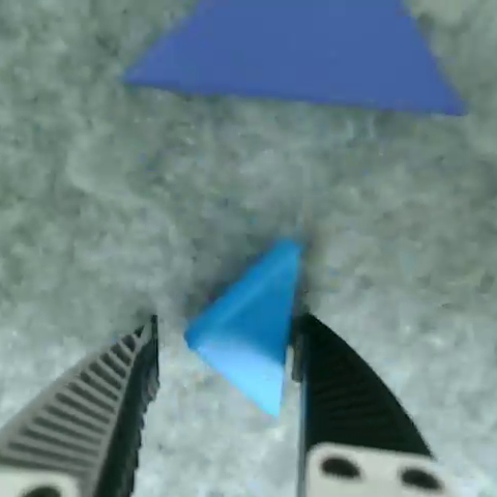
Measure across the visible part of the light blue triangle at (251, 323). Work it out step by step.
Actual size ≈ 2.2 cm
Endpoints: (198, 315), (290, 329)
Apparent size = √((290 - 198)² + (329 - 315)²) = 93 px
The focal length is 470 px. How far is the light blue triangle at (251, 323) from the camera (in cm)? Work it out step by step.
Distance = focal length × actual size / apparent size = 470 × 2.2 / 93 = 11.1 cm
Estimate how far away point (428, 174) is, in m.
0.105
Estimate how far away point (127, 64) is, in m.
0.089
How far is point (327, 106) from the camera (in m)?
0.096
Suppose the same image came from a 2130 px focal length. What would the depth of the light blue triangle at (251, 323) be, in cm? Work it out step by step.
Distance = focal length × actual size / apparent size = 2130 × 2.2 / 93 = 50.4 cm
